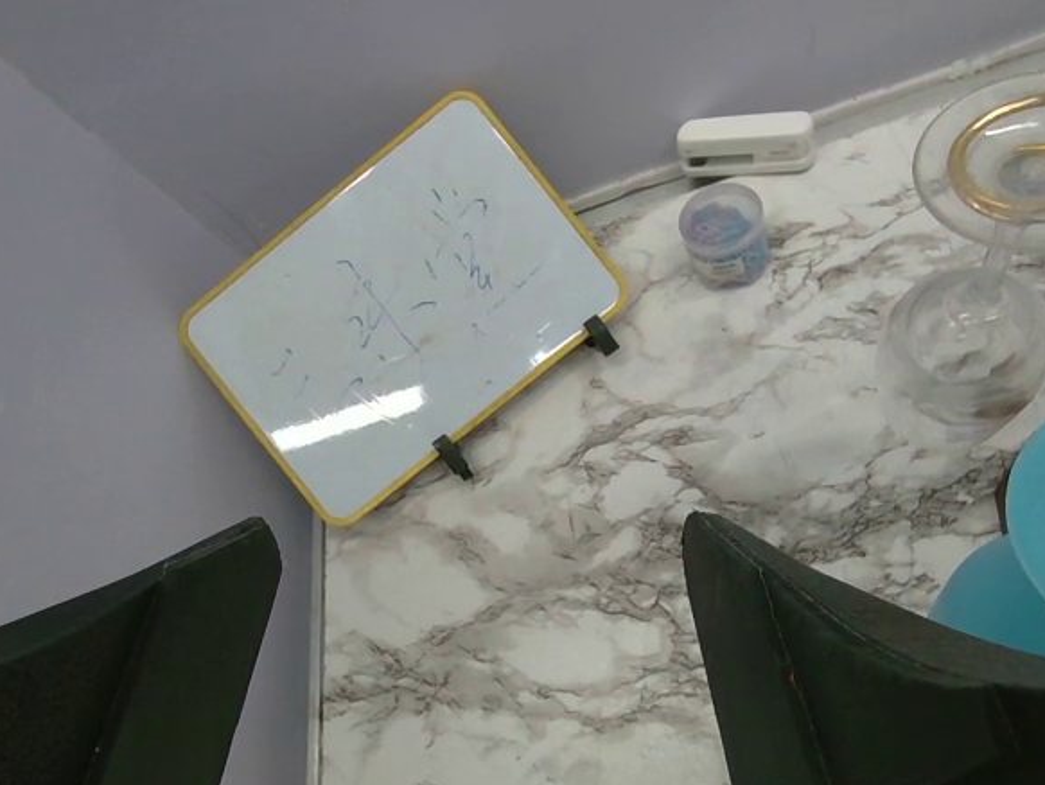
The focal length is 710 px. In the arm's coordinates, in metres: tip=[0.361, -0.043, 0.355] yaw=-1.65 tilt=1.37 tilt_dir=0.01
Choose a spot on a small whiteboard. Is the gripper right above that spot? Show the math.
Small whiteboard: at (440, 279)
Going straight down, the gripper lands at: (704, 705)
Offset right in the image ≈ -0.149 m
Offset up in the image ≈ 0.308 m
Image right, in the arm's axes = (cos(yaw), sin(yaw)) = (cos(-1.65), sin(-1.65)) = (-0.079, -0.997)
Image up, in the arm's axes = (-sin(yaw), cos(yaw)) = (0.997, -0.079)
Move = offset right × image right + offset up × image up = -0.149 × (-0.079, -0.997) + 0.308 × (0.997, -0.079) = (0.319, 0.124) m
Goal = tip + move = (0.361, -0.043) + (0.319, 0.124) = (0.680, 0.081) m
Distance to move = √(0.319² + 0.124²) = 0.342 m
Lined up (within 0.02 m)? 0.342 ≥ 0.02, so no
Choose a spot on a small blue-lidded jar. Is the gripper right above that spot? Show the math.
Small blue-lidded jar: at (724, 220)
Going straight down, the gripper lands at: (704, 705)
Offset right in the image ≈ 0.063 m
Offset up in the image ≈ 0.318 m
Image right, in the arm's axes = (cos(yaw), sin(yaw)) = (cos(-1.65), sin(-1.65)) = (-0.079, -0.997)
Image up, in the arm's axes = (-sin(yaw), cos(yaw)) = (0.997, -0.079)
Move = offset right × image right + offset up × image up = 0.063 × (-0.079, -0.997) + 0.318 × (0.997, -0.079) = (0.312, -0.088) m
Goal = tip + move = (0.361, -0.043) + (0.312, -0.088) = (0.673, -0.131) m
Distance to move = √(0.312² + (-0.088)²) = 0.324 m
Lined up (within 0.02 m)? 0.324 ≥ 0.02, so no
